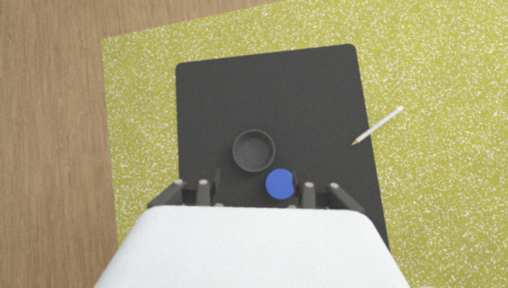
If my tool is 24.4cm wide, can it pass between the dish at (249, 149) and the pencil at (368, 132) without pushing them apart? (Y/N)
N
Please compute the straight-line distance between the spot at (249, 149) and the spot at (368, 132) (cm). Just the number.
20.9
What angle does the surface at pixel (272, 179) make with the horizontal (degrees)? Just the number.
0
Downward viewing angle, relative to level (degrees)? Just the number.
80
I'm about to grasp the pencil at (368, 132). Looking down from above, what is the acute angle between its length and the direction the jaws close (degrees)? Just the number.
37
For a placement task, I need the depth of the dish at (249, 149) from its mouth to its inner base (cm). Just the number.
2.1
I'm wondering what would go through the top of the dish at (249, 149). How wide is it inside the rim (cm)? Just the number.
6.7
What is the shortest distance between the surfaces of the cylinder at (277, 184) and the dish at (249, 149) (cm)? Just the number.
1.1
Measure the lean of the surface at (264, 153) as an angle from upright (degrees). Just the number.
90
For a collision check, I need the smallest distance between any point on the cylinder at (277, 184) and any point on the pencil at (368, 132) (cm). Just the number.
11.7
